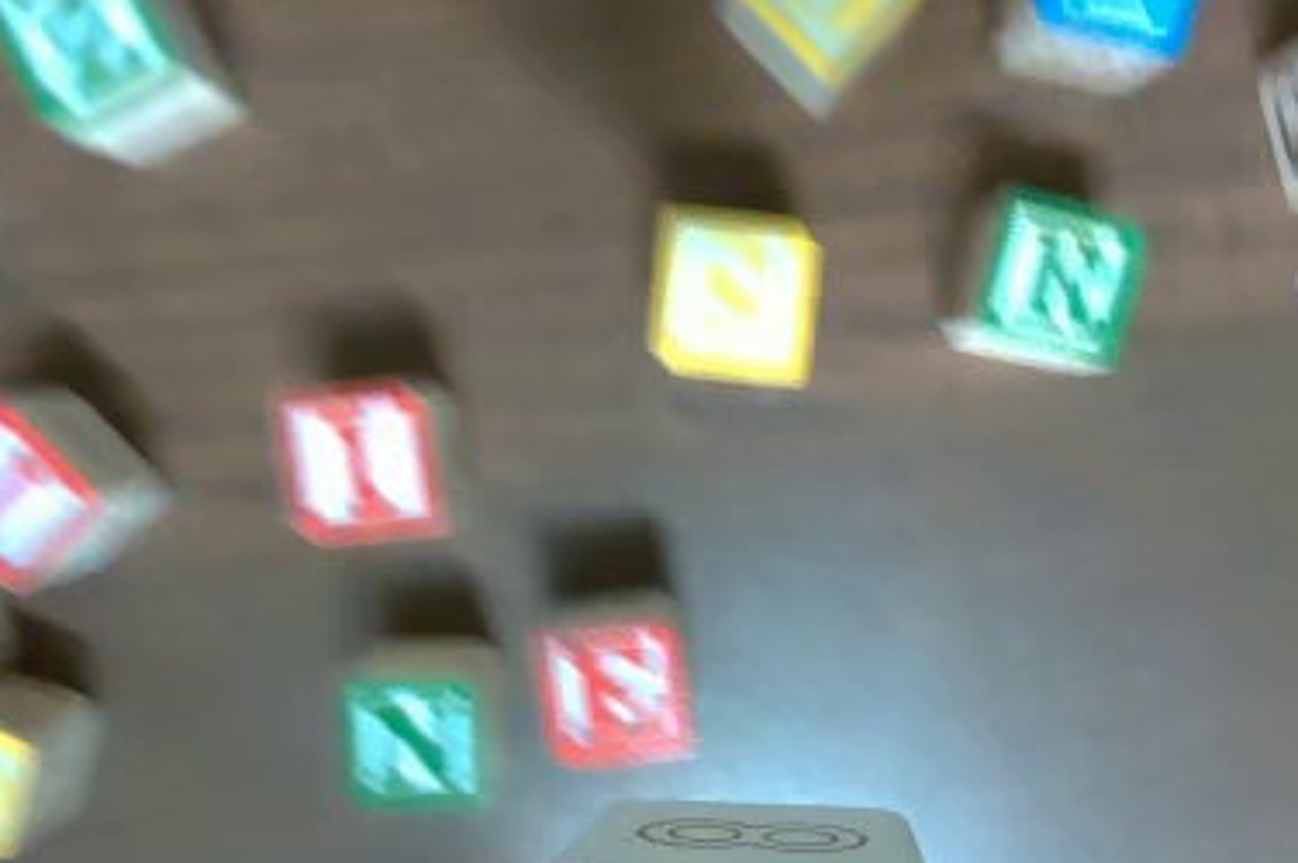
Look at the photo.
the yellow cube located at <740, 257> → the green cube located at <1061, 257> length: 0.07 m
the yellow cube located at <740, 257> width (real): 0.03 m
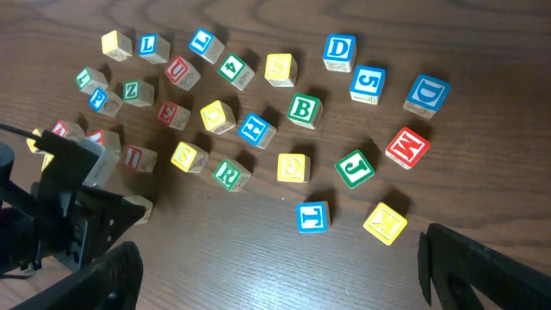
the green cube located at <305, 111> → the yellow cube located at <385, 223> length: 0.14 m
